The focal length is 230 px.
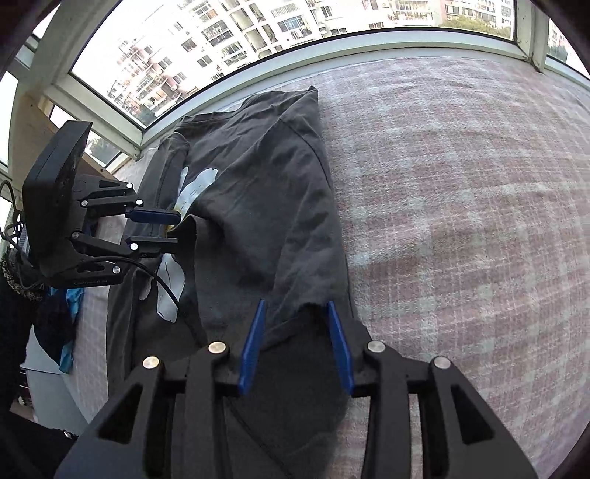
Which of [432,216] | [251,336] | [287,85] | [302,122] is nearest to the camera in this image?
[251,336]

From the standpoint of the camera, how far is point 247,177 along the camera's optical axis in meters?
0.196

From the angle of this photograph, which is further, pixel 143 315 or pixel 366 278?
pixel 143 315

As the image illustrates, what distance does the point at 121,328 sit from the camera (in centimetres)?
22.8

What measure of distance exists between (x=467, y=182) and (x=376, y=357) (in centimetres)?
15.5

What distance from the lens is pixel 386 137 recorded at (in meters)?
0.178

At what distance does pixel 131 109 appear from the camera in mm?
366

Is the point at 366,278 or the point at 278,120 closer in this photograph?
the point at 366,278

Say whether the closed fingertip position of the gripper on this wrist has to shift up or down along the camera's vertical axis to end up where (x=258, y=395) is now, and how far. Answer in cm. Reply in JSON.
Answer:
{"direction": "down", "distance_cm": 7.2}

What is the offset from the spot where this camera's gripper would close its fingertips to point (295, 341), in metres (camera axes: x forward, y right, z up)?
(0.013, -0.001, -0.026)

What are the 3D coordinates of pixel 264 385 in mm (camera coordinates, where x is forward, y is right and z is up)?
(141, -22, -100)

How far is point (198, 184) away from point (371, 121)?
205 mm

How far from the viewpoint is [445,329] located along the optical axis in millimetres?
112

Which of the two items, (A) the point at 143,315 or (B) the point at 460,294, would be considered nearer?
(B) the point at 460,294

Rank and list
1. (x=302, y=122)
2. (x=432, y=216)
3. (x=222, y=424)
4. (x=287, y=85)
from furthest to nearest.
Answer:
(x=287, y=85) > (x=302, y=122) > (x=432, y=216) > (x=222, y=424)

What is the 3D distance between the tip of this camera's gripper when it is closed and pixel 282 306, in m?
0.016

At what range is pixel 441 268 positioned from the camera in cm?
12.5

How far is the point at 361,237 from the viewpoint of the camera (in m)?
0.155

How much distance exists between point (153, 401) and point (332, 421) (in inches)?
4.72

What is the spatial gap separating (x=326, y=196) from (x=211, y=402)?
5.58 inches

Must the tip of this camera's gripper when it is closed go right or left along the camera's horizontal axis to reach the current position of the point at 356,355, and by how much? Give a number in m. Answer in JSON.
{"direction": "right", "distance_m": 0.022}

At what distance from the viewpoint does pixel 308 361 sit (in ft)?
0.447

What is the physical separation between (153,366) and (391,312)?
0.427 ft

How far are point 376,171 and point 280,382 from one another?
176mm

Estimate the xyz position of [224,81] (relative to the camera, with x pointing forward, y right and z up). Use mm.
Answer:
(362, -144, 342)

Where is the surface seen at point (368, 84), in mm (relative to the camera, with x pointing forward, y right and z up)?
(213, 90, 197)

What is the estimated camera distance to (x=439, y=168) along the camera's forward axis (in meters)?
0.149
